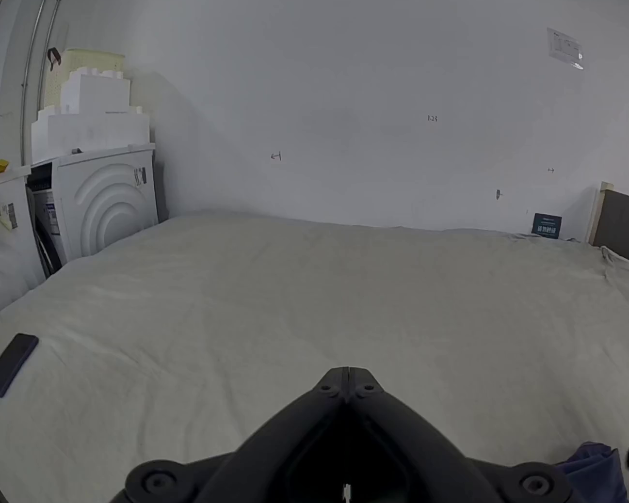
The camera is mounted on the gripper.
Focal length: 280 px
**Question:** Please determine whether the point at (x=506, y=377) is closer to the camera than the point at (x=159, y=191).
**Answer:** Yes

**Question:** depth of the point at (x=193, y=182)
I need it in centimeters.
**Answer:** 126.7

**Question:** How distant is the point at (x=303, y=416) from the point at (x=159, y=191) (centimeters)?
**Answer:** 154.6

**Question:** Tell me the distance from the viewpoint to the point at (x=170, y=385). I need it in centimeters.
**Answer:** 33.2

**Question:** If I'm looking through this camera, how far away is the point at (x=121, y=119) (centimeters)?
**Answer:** 92.7

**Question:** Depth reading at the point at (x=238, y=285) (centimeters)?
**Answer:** 59.8

